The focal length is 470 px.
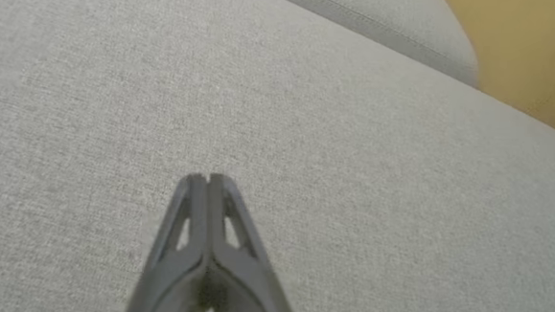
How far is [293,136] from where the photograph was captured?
0.959ft

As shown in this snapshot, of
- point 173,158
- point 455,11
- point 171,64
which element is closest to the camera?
point 173,158

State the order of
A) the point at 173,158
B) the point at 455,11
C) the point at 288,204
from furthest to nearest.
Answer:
the point at 455,11 → the point at 288,204 → the point at 173,158

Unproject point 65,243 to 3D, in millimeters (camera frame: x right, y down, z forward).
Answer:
(-84, 35, 177)

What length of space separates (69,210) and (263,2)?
302mm

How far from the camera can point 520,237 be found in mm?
350

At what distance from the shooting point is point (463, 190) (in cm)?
35.2

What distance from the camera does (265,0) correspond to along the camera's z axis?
0.437 metres

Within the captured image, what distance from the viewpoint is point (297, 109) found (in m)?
0.315

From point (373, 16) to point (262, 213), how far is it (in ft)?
1.692

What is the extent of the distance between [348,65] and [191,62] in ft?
0.535

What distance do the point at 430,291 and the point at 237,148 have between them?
0.428 feet

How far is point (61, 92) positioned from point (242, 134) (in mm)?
102

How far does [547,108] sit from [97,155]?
2.425 feet

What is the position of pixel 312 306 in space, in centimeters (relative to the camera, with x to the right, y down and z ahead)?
(1.5, 7.0, 22.1)

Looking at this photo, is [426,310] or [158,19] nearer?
[426,310]

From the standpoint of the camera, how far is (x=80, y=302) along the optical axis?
6.60 inches

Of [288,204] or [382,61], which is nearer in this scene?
[288,204]

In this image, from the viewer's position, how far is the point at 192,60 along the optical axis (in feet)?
0.958

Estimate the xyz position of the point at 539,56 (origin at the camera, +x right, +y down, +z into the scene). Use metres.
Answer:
(0.393, -0.151, 0.764)

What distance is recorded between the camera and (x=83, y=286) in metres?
0.172

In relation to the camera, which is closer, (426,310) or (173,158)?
(173,158)

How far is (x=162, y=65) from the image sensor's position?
274 millimetres
